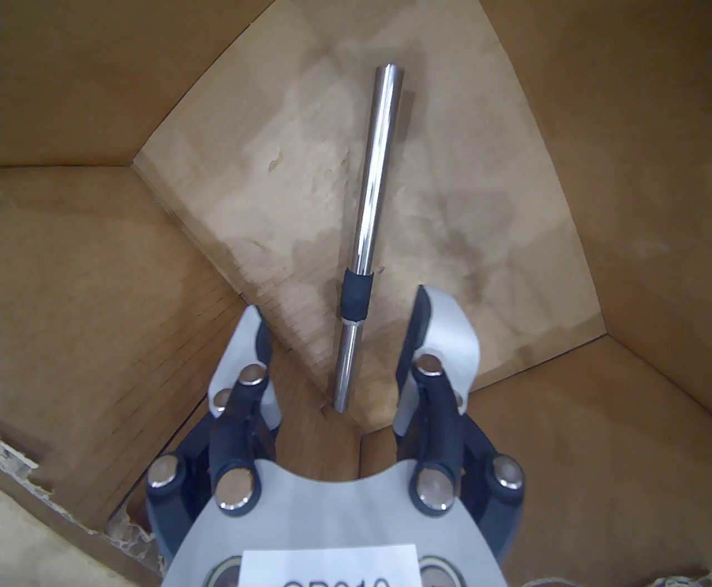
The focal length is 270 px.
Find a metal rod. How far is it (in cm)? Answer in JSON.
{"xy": [375, 194], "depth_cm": 14.5}
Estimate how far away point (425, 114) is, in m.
0.148
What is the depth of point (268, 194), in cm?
17.4
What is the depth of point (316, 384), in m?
0.233
